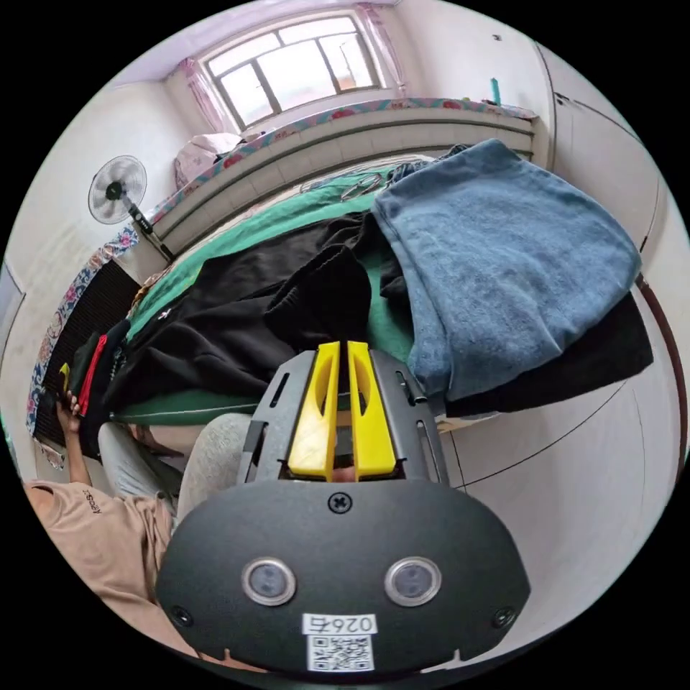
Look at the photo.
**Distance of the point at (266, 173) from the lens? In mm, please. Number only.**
1035

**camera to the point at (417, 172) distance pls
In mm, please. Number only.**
251

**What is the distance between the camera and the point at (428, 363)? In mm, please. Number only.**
145

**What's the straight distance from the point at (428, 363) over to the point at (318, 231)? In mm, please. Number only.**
408

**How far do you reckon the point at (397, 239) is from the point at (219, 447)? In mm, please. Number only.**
326

